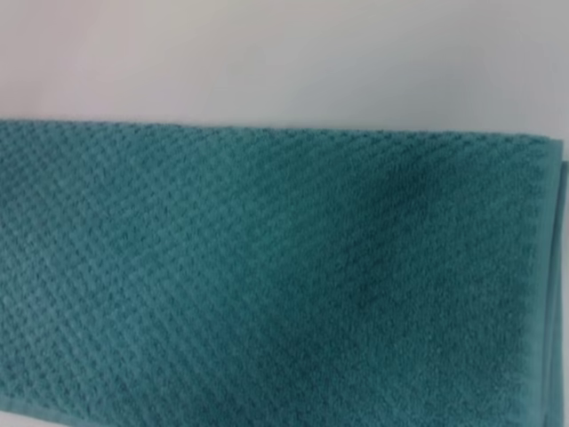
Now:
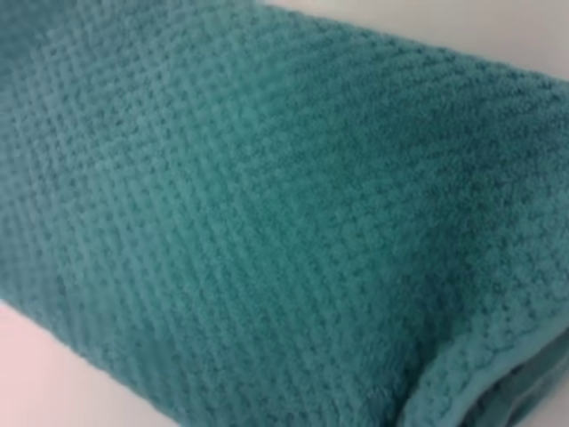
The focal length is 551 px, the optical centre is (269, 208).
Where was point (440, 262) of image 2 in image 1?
out of view
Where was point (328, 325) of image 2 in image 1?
out of view
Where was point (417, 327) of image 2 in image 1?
out of view
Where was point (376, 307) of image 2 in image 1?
out of view
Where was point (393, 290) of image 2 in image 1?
out of view
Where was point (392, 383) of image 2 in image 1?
out of view
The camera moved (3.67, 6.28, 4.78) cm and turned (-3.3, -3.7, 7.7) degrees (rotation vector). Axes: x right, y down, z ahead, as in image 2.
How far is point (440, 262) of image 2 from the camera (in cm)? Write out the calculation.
In image 1: out of view, so can't triangulate
Estimated depth ≈ 20.5 cm
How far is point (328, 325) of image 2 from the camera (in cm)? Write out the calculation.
In image 1: out of view, so can't triangulate
Estimated depth ≈ 21.2 cm
